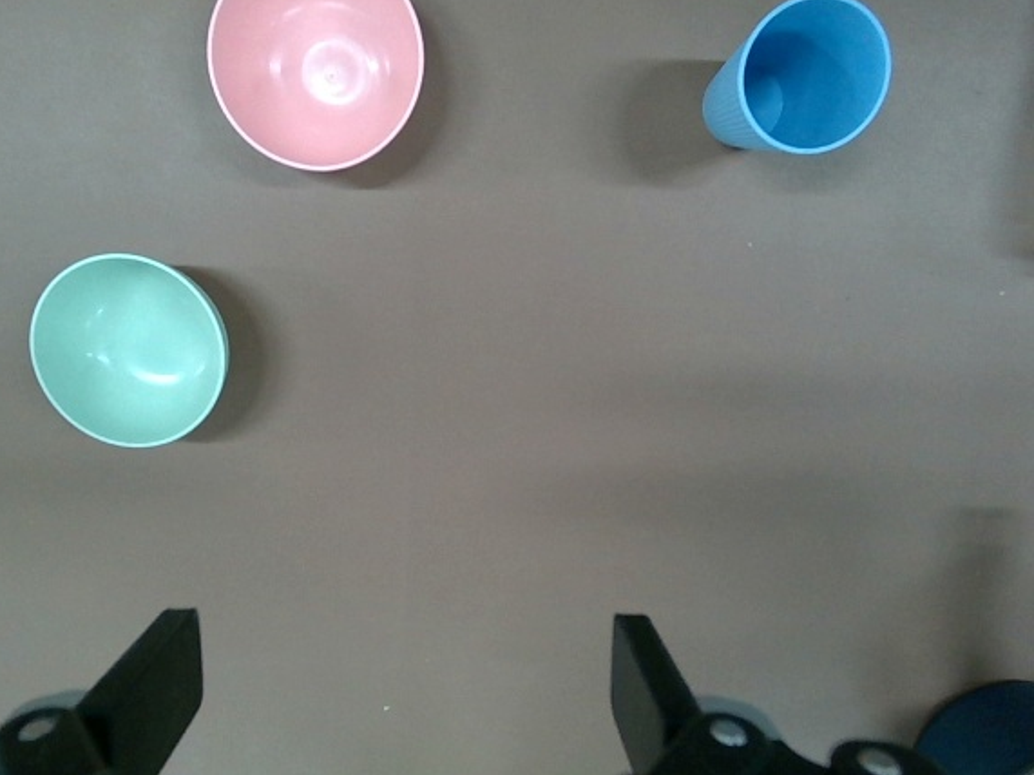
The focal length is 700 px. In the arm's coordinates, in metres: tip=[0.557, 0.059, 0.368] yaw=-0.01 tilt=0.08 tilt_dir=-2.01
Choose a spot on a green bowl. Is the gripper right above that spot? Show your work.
Green bowl: pixel (125, 339)
Going straight down, the gripper lands at: (456, 361)
Gap right in the picture: about -0.246 m
Gap up in the picture: about 0.019 m
Picture right, in the arm's axes = (cos(yaw), sin(yaw)) = (cos(-0.01), sin(-0.01)) = (1.000, -0.010)
Picture up, in the arm's axes = (-sin(yaw), cos(yaw)) = (0.010, 1.000)
Move = gap right * picture right + gap up * picture up = -0.246 * (1.000, -0.010) + 0.019 * (0.010, 1.000) = (-0.246, 0.021) m
New position = tip + move = (0.557, 0.059) + (-0.246, 0.021) = (0.311, 0.080) m
Distance to move = sqrt((-0.246)^2 + 0.021^2) = 0.247 m
Lined up (within 0.02 m)? 0.247 >= 0.02, so no
